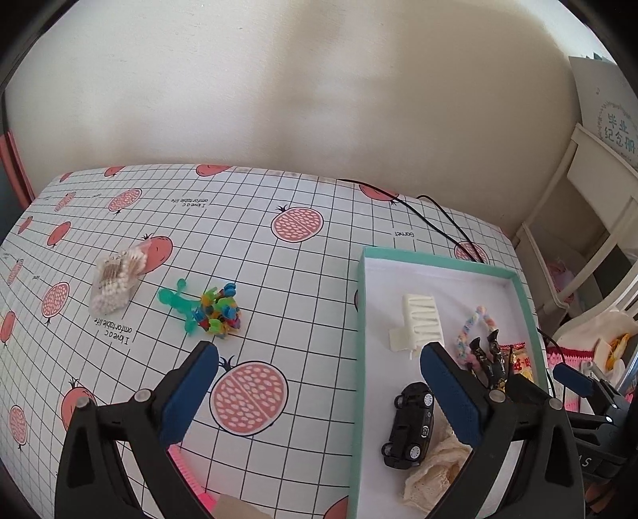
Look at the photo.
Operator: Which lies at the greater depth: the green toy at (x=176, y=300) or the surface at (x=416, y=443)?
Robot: the green toy at (x=176, y=300)
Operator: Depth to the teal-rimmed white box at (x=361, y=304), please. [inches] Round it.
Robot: 9 inches
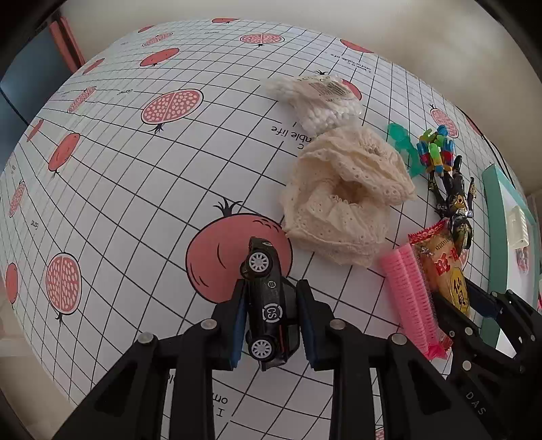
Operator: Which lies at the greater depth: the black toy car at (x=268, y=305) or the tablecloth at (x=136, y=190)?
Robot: the tablecloth
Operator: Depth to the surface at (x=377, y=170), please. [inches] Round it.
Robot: 4 inches
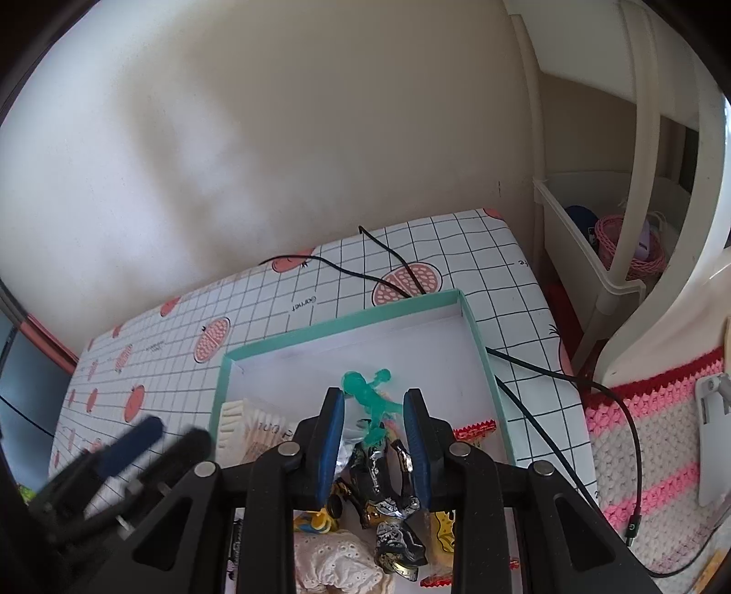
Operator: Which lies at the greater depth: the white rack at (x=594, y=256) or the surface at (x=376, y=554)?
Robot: the white rack at (x=594, y=256)
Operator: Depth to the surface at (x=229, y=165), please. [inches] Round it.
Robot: 13 inches
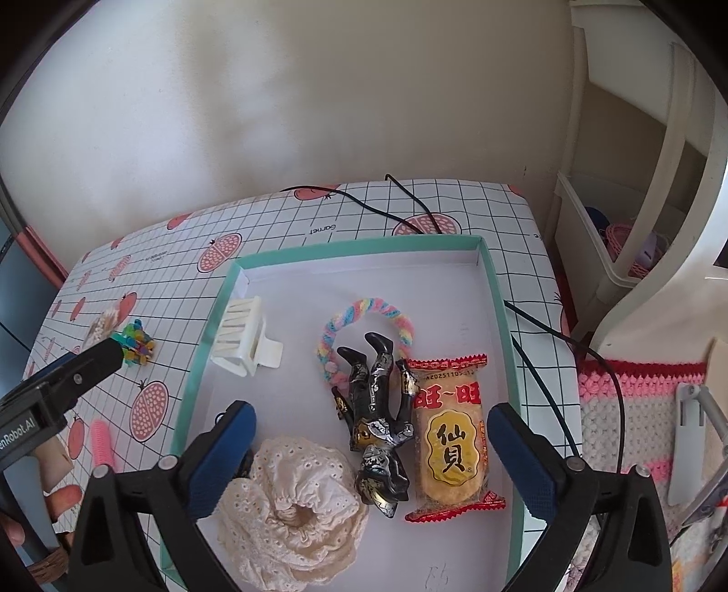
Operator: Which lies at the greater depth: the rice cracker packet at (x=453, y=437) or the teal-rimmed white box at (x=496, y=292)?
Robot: the teal-rimmed white box
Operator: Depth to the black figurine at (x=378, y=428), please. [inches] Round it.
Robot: 6 inches
